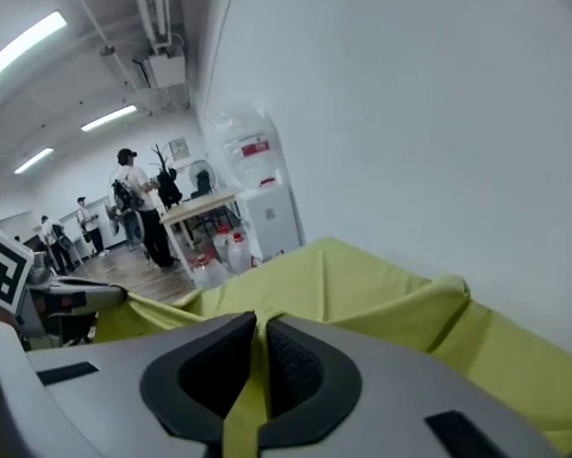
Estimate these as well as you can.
Figure out the depth difference between the point at x=168, y=108 and the closer point at x=256, y=158 -> approx. 244.3 cm
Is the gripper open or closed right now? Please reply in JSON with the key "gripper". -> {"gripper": "closed"}
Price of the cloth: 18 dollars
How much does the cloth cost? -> The cloth costs 18 dollars.
Tell me the distance between the point at x=296, y=283 and the cloth at x=384, y=286. -> approx. 18.0 cm
What margin of depth does the point at x=181, y=179 have over the cloth at x=384, y=286? -> approx. 375.1 cm
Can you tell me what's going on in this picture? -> A gripper in the foreground is holding a yellow-green cloth that stretches across the view beside a plain white wall. Behind it is a room with long ceiling lights, a water dispenser with large plastic bottles beside it, and a table. Several people are standing further back, including one in a cap and a light top.
